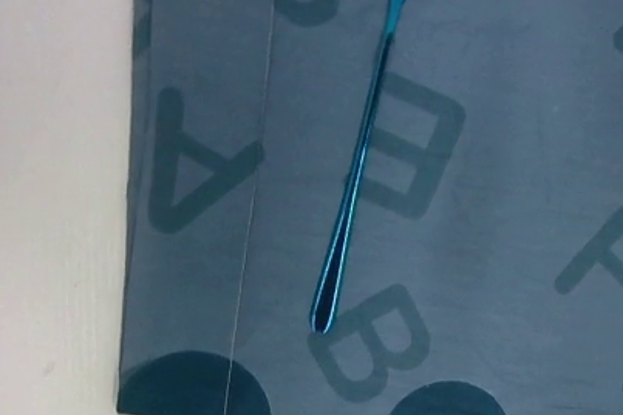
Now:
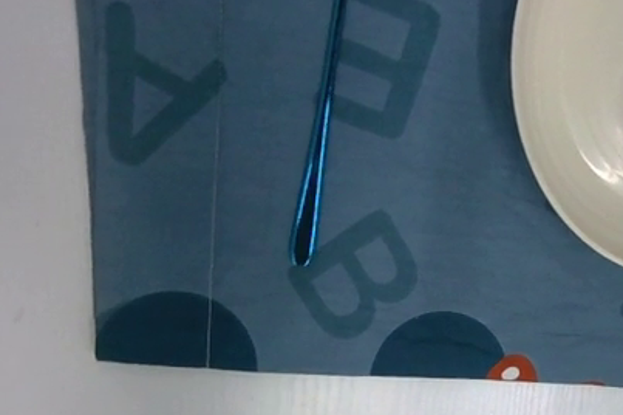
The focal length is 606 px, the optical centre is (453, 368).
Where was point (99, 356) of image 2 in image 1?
[120, 410]
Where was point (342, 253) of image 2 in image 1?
[360, 322]
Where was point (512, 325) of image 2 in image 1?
[518, 397]
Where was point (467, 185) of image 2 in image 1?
[482, 264]
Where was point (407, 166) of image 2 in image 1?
[426, 244]
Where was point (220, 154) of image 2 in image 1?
[252, 226]
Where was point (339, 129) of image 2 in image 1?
[365, 208]
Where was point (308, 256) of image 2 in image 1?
[327, 323]
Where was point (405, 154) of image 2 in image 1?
[426, 233]
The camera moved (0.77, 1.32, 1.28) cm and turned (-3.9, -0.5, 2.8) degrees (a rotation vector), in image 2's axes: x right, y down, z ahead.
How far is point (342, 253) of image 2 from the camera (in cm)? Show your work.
In image 1: (360, 322)
Lens distortion: small
Without the rotation = (360, 322) rotated by (3.9, 0.5, -2.8) degrees = (362, 285)
Parallax in y = 285 - 253 = 32 px
Pixels from centre = 285 - 368 = -83 px
Depth = (focal length · move down - pixels from centre · move ahead) / parallax = (606 · 1.32 - (-83) · 1.28) / 32 = (799.92 - (-106.24)) / 32 = 906.16 / 32 = 28.3 cm
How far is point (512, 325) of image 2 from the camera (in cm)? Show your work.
In image 1: (518, 397)
Lens distortion: small
Without the rotation = (518, 397) rotated by (3.9, 0.5, -2.8) degrees = (524, 352)
Parallax in y = 352 - 325 = 27 px
Pixels from centre = 352 - 368 = -16 px
Depth = (focal length · move down - pixels from centre · move ahead) / parallax = (606 · 1.32 - (-16) · 1.28) / 27 = (799.92 - (-20.48)) / 27 = 820.4 / 27 = 30.4 cm
